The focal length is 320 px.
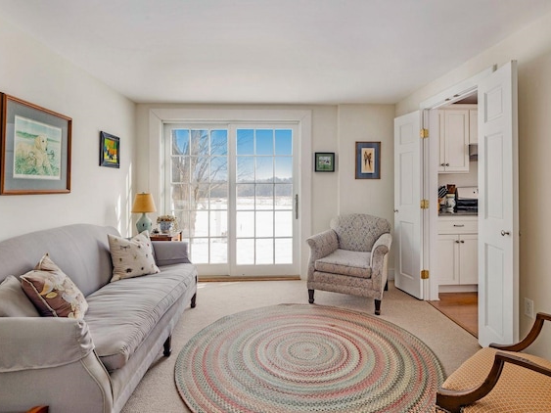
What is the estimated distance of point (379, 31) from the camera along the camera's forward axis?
86.1 inches

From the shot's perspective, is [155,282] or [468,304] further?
[468,304]

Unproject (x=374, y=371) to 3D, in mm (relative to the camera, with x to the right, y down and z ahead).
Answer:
(654, 1089, 2077)

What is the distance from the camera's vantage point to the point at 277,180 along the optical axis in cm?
429

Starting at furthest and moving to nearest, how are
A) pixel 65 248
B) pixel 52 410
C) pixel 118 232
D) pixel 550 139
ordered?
1. pixel 118 232
2. pixel 65 248
3. pixel 550 139
4. pixel 52 410

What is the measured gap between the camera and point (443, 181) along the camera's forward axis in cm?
398

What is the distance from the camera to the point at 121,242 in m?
2.76

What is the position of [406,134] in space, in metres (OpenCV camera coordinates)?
(1.50, -0.82, 3.58)

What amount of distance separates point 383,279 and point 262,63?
2.30 m

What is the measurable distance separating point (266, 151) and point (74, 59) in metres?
2.26

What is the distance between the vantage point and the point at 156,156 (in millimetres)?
4134

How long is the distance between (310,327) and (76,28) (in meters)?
2.85

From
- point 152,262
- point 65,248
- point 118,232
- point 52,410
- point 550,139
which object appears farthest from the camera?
point 118,232

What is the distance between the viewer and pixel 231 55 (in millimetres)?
2582

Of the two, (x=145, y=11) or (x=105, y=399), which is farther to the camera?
(x=145, y=11)

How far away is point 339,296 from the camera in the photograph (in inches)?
140

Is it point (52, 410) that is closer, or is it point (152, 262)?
point (52, 410)

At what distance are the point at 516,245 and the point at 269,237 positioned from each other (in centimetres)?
284

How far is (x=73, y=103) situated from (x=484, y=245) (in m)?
3.58

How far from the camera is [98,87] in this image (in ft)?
10.6

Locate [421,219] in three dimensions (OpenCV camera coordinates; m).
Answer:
(1.57, 0.14, 3.36)

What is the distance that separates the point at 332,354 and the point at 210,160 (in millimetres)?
2883

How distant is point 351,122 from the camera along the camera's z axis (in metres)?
4.09
